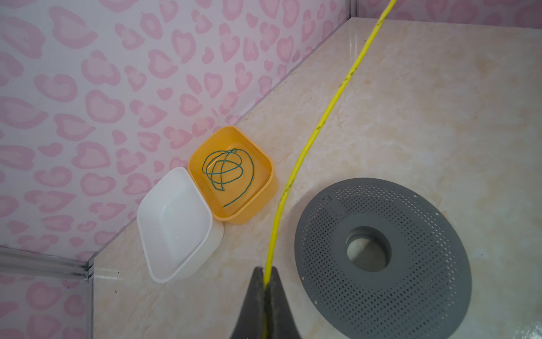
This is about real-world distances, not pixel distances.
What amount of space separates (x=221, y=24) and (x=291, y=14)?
234 millimetres

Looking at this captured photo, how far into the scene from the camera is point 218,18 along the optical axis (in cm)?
48.0

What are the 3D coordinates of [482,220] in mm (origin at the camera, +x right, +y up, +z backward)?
(317, -69, -275)

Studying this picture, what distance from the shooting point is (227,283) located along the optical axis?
1.217 ft

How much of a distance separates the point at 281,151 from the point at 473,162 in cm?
35.0

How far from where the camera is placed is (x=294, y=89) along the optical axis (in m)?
0.589

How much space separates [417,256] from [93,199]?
71.1 cm

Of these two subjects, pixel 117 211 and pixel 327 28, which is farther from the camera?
pixel 327 28

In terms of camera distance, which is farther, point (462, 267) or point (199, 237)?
point (199, 237)

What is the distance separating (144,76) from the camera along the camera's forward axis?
451mm

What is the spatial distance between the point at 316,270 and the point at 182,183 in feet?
1.341

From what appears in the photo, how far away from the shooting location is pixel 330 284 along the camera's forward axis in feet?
0.817

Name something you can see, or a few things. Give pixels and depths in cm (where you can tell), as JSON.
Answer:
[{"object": "orange bin", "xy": [255, 207], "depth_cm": 39.1}, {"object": "white bin", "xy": [176, 223], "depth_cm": 49.6}, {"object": "yellow cable", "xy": [322, 120]}, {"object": "green cable", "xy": [227, 173]}]

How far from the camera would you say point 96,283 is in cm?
50.4

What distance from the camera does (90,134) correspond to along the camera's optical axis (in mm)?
446

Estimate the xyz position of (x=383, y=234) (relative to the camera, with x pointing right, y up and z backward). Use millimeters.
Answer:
(161, -82, -255)

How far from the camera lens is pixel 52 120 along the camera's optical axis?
399 millimetres

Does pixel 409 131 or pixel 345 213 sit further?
pixel 409 131
